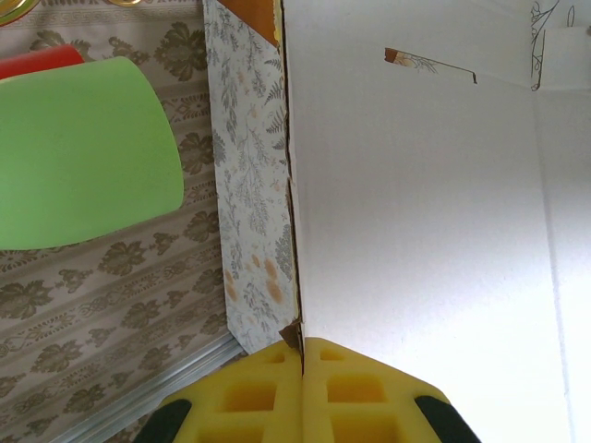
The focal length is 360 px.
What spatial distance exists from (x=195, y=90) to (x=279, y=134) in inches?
6.61

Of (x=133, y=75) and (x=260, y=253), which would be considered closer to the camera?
(x=133, y=75)

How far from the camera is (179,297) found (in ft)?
2.234

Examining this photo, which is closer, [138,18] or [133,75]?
[133,75]

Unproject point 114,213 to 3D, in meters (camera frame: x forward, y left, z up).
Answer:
(0.164, 0.084, 0.003)

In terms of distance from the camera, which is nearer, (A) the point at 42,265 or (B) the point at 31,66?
(B) the point at 31,66

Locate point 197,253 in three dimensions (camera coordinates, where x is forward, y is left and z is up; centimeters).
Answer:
(64.8, 18.2, -5.8)

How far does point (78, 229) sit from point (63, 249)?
0.387 metres

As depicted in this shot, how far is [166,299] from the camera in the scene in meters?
0.660

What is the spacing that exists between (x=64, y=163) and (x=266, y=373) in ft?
0.408

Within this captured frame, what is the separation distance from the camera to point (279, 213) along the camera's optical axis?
454 mm

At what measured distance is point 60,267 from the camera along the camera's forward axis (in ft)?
1.605

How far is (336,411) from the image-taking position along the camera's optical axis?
0.060 m

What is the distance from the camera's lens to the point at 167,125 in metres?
0.164

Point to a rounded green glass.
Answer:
(83, 151)

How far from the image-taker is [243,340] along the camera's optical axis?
75.7 cm

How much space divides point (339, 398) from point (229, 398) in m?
0.022

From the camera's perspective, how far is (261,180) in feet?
1.496
